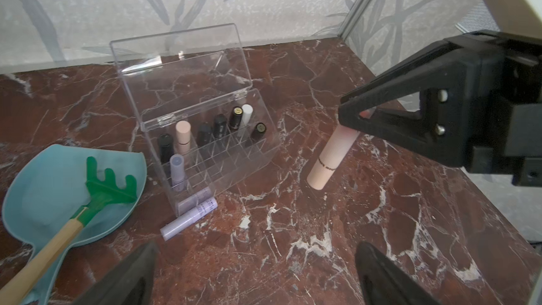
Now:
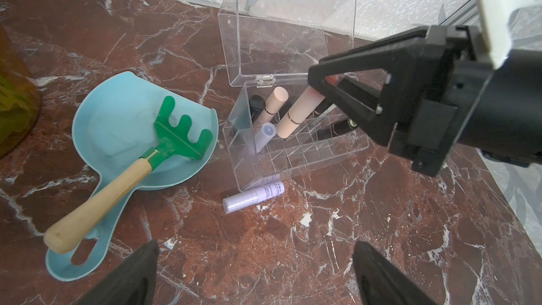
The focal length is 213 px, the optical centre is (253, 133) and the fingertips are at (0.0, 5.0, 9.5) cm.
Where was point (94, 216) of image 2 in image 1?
[25, 284]
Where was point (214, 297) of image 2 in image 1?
out of view
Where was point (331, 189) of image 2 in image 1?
[266, 188]
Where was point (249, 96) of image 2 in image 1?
[154, 138]
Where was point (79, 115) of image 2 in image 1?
[8, 198]
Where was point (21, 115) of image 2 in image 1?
out of view
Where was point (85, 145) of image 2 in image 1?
[18, 223]
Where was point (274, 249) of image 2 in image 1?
[216, 258]
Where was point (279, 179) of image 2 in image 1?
[211, 195]
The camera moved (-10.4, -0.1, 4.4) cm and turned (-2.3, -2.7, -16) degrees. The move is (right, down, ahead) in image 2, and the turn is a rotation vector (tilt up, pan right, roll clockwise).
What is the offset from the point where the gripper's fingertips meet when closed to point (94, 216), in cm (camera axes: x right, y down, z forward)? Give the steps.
Match in image 1: (25, 284)
Lens distortion: small
Corrected for the turn = (25, 284) rotated by (2.3, 2.7, 16) degrees = (21, 203)
Shift in x = 21 - 94 = -73 px
Pixels from centre = 21 - 253 = -232 px
Depth = (focal length · move right - pixels from centre · move ahead) / shift = (213 · (-10.4) - (-232) · 4.4) / (-73) = (-2215.2 - (-1020.8)) / (-73) = -1194.4 / (-73) = 16.4 cm
Right of the camera ≈ -12.3 cm
Down from the camera ≈ 6.1 cm
From the fingertips = (right, down, depth) - fingertips = (-12.3, 6.1, 16.4) - (0.0, 5.0, 9.5) = (-12.3, 1.1, 6.9) cm
Is that point where the fingertips would close? no
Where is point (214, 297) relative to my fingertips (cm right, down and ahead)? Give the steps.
Match in image 1: out of view, so can't triangulate
Depth ≈ 21.8 cm
Right of the camera ≈ -4.1 cm
Down from the camera ≈ 15.8 cm
From the fingertips = (right, down, depth) - fingertips = (-4.1, 15.8, 21.8) - (0.0, 5.0, 9.5) = (-4.1, 10.8, 12.3) cm
Is that point where the fingertips would close? no
